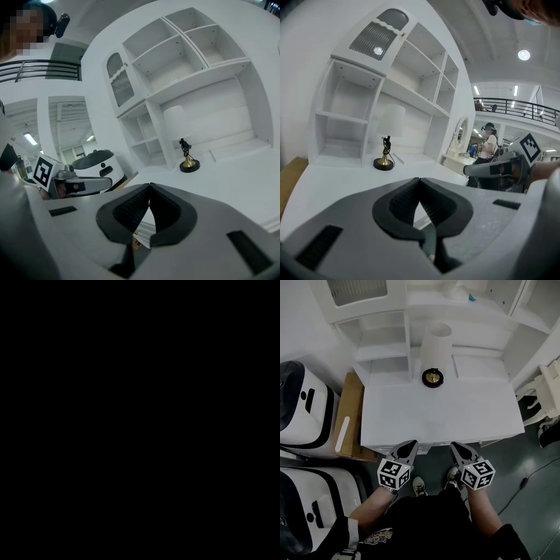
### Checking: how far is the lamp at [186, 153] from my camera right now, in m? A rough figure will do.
Approx. 0.44 m

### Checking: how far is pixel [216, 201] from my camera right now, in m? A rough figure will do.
Approx. 0.05 m

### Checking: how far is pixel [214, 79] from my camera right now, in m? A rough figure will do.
Approx. 0.34 m

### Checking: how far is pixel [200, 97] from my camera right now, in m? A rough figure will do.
Approx. 0.49 m

